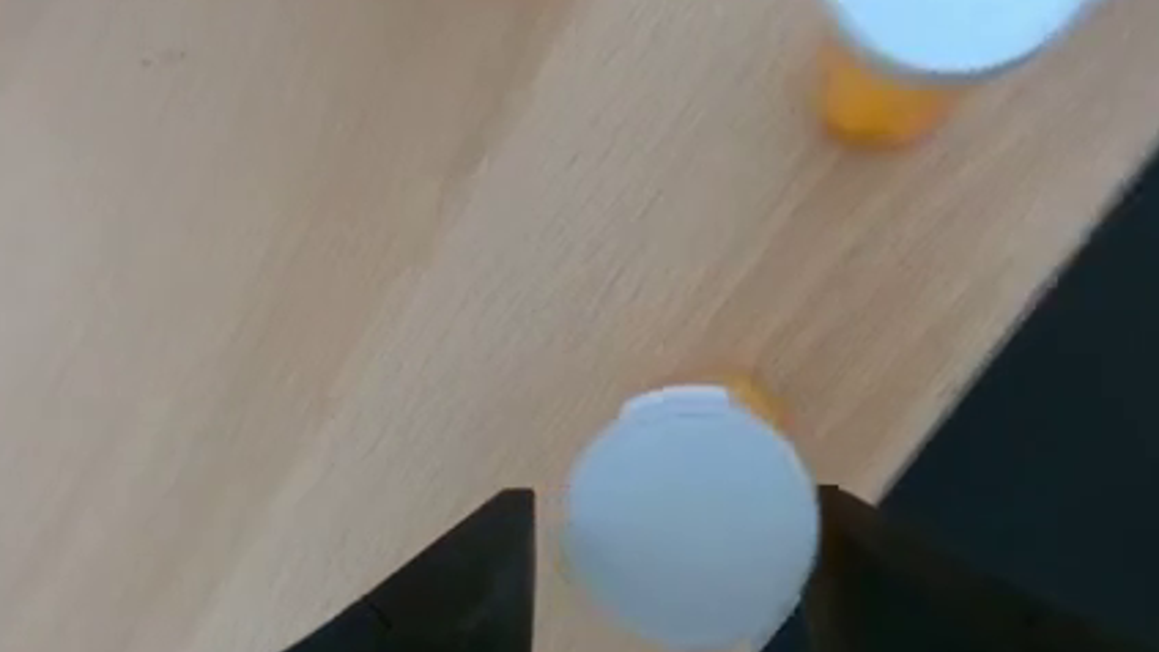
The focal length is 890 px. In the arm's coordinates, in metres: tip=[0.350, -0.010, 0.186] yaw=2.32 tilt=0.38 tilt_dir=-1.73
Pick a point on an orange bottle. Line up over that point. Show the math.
Orange bottle: at (691, 516)
Spot straight below the gripper: (665, 517)
Error right in the image ~ 0.005 m
Error up in the image ~ 0.005 m
Image right, in the arm's axes = (cos(yaw), sin(yaw)) = (cos(2.32), sin(2.32)) = (-0.681, 0.732)
Image up, in the arm's axes = (-sin(yaw), cos(yaw)) = (-0.732, -0.681)
Move = error right * image right + error up * image up = 0.005 * (-0.681, 0.732) + 0.005 * (-0.732, -0.681) = (-0.007, 0.000) m
New position = tip + move = (0.350, -0.010) + (-0.007, 0.000) = (0.343, -0.010) m
Distance to move = sqrt((-0.007)**2 + 0.000**2) = 0.007 m
Lined up already (within 0.02 m)? 0.007 < 0.02, so yes
